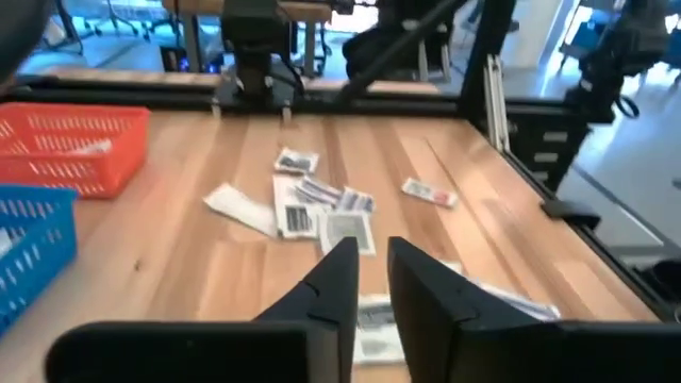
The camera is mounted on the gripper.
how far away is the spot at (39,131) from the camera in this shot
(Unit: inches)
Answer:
~16 inches
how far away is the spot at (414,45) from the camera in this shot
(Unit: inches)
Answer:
~20 inches
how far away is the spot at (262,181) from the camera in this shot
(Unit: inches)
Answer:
~15 inches
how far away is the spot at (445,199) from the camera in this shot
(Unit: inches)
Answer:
~15 inches
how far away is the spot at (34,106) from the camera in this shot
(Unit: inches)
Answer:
~15 inches
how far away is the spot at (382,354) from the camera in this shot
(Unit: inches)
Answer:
~9 inches
